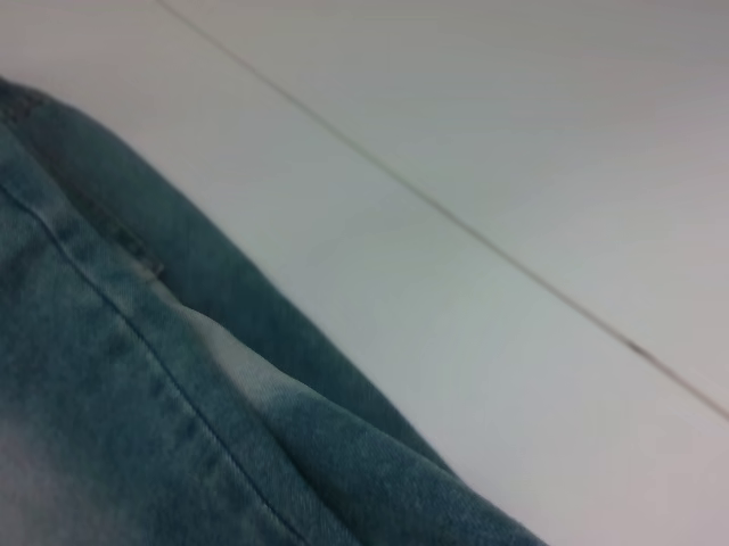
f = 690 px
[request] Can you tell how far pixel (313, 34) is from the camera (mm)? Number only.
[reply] 569
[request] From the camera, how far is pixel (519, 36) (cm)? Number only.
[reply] 61.8
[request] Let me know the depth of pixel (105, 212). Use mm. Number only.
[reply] 380
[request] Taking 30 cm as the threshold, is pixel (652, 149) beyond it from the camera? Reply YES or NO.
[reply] YES.
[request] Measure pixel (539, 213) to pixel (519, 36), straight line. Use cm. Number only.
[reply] 25.8
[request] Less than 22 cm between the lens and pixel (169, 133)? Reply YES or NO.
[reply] NO.
